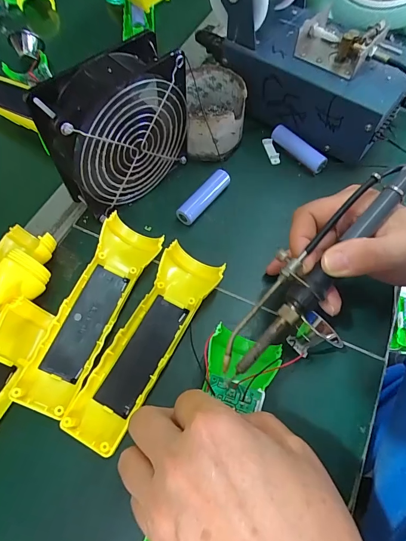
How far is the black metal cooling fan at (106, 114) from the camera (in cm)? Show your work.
Edges: (38, 133), (184, 58)
True size ≈ 14.2 cm
Apparent size = sqrt((184 - 38)^2 + (133 - 58)^2) = 164 px
Focal length ≈ 340 px
Depth = focal length * true size / apparent size = 340 * 14.2 / 164 = 29.4 cm
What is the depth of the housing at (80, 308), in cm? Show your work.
Edges: (135, 231), (32, 409)
True size ≈ 16.4 cm
Apparent size = sqrt((135 - 32)^2 + (409 - 231)^2) = 206 px
Depth = focal length * true size / apparent size = 340 * 16.4 / 206 = 27.1 cm
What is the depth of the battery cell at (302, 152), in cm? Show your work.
Edges: (274, 129), (323, 168)
True size ≈ 6.7 cm
Apparent size = sqrt((323 - 274)^2 + (168 - 129)^2) = 63 px
Depth = focal length * true size / apparent size = 340 * 6.7 / 63 = 36.2 cm
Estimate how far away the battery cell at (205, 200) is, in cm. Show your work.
Edges: (179, 221), (228, 173)
True size ≈ 6.6 cm
Apparent size = sqrt((228 - 179)^2 + (221 - 173)^2) = 69 px
Depth = focal length * true size / apparent size = 340 * 6.6 / 69 = 32.5 cm
